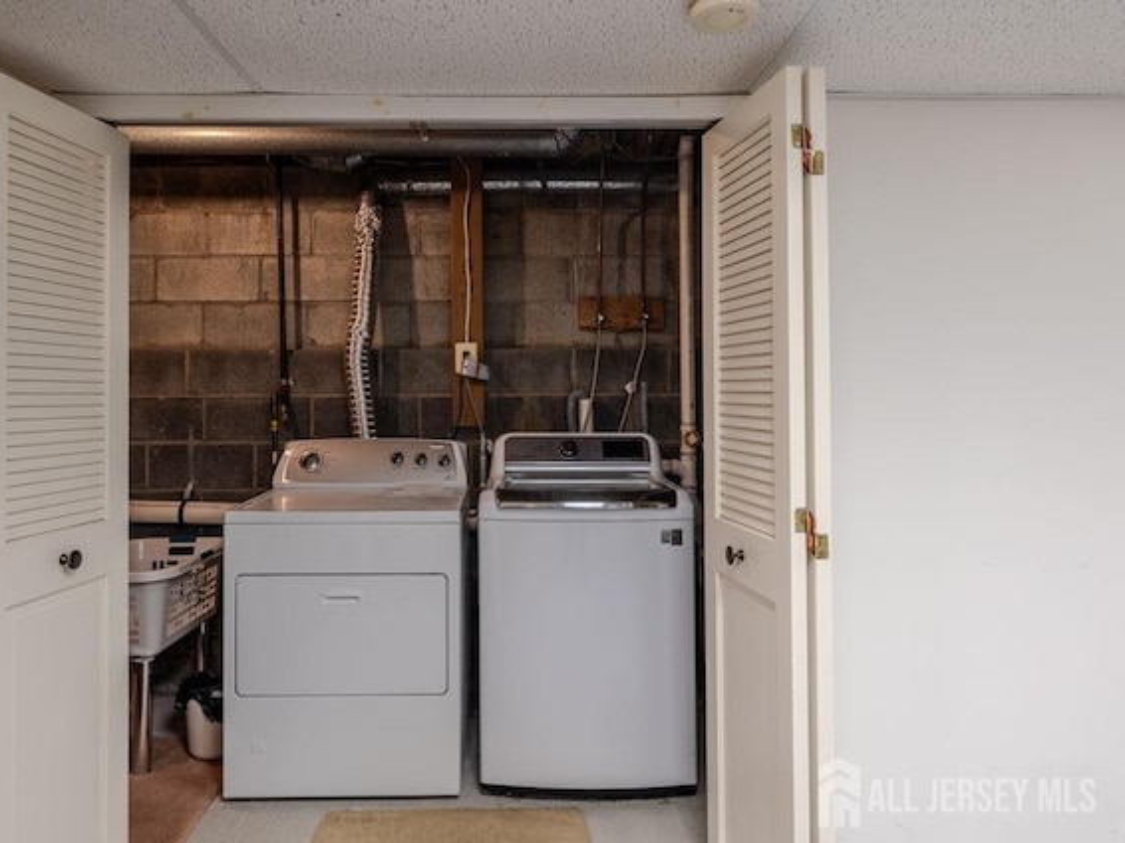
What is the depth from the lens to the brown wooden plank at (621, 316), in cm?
289.3
